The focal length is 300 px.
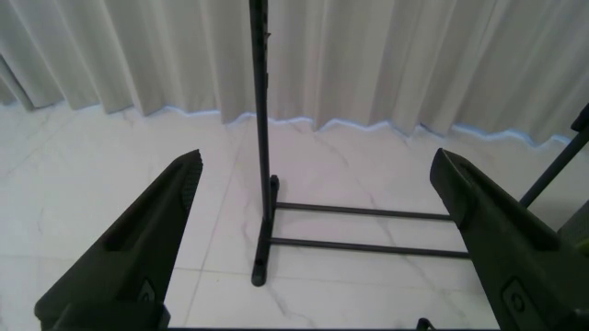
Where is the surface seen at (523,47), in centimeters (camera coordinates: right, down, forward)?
(86.7, -45.1, 111.0)

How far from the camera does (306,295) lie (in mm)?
793

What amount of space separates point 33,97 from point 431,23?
1720 mm

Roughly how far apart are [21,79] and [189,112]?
0.719 m

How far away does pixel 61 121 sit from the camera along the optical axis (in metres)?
1.309

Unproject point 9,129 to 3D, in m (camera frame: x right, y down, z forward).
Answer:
(-1.202, -0.160, 1.246)

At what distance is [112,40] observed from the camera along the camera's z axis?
3.859 ft

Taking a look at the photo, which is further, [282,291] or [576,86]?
[576,86]

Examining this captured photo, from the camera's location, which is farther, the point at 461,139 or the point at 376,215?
the point at 461,139

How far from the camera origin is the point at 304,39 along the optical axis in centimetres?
117.6

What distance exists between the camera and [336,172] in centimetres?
115.5

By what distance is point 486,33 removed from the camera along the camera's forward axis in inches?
41.84

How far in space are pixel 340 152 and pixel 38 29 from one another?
4.289 ft

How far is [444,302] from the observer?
796 millimetres

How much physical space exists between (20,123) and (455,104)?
1871mm

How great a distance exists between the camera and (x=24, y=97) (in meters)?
1.330

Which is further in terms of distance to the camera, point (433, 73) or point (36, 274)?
point (433, 73)

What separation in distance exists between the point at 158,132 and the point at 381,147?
968 mm

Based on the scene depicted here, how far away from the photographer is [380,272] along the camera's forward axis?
2.798ft

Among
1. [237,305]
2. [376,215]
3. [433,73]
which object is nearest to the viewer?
[237,305]

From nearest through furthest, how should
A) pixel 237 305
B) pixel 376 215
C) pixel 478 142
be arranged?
pixel 237 305 < pixel 376 215 < pixel 478 142

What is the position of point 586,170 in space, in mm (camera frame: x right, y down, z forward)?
(1227, 16, 1236)

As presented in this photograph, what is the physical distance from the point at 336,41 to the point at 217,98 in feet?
1.820
